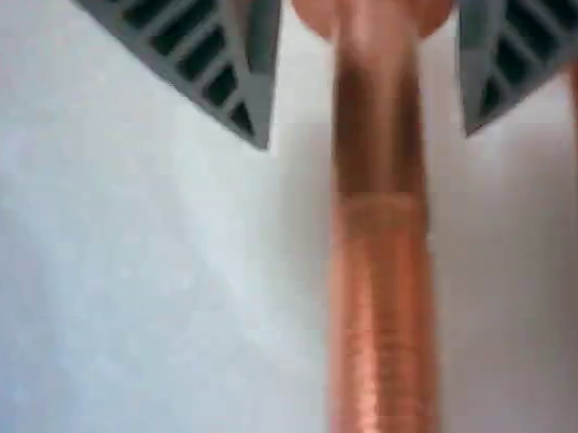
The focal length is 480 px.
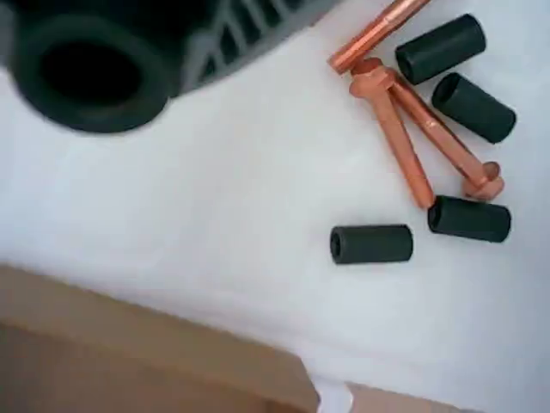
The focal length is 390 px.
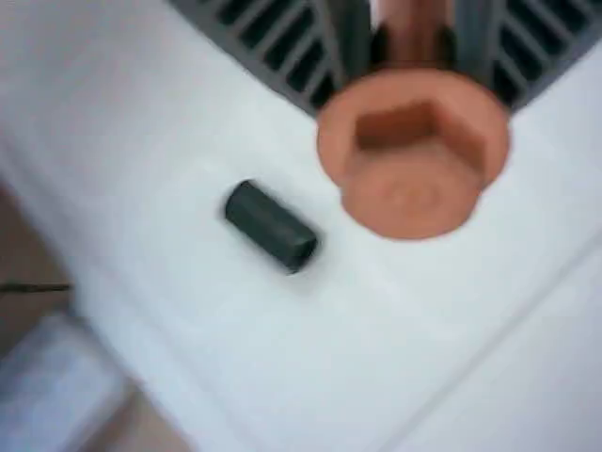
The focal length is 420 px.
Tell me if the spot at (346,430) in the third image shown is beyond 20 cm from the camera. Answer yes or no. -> Yes
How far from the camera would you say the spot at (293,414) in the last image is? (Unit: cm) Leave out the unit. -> 30.1
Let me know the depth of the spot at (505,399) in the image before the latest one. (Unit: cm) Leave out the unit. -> 26.6
